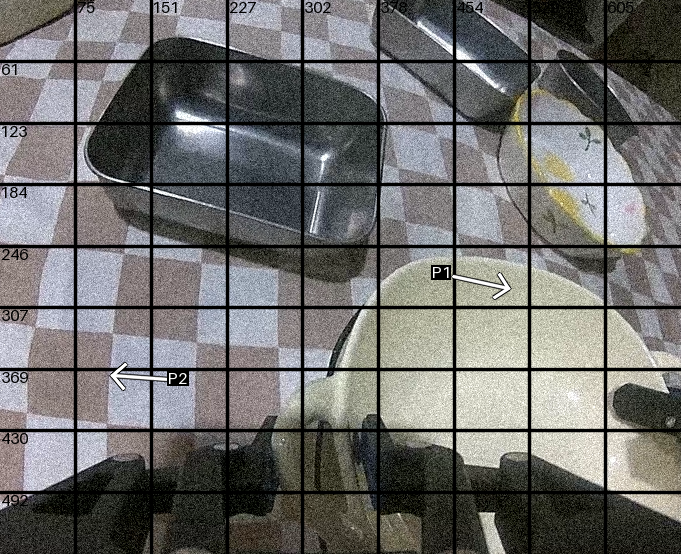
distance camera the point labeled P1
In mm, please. 210 millimetres.
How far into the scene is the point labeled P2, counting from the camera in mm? 180 millimetres.
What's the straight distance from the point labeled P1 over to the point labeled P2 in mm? 186 millimetres.
